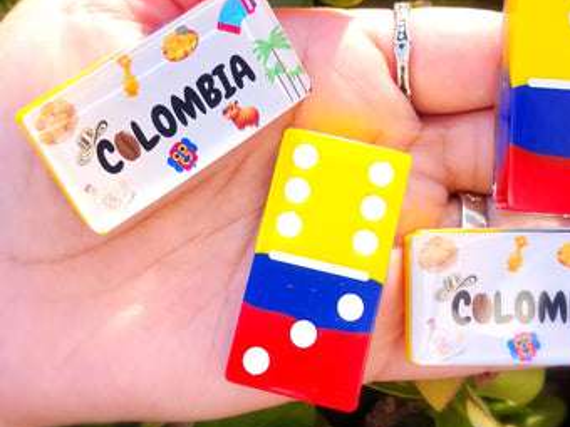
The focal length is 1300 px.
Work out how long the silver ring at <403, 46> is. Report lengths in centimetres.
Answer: 2.1
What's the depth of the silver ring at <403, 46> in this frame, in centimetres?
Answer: 28.0
